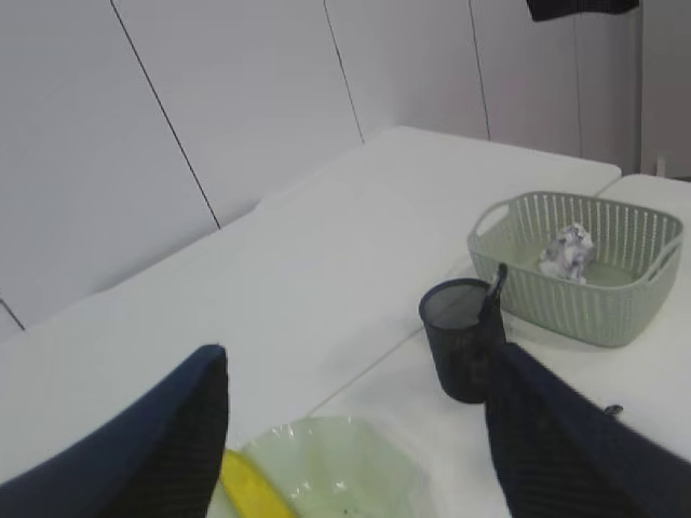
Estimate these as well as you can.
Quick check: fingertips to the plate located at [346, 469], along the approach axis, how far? 30.5 cm
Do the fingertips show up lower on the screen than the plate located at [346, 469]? no
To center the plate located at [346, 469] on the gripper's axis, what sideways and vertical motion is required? left by 0.5 cm; down by 32.1 cm
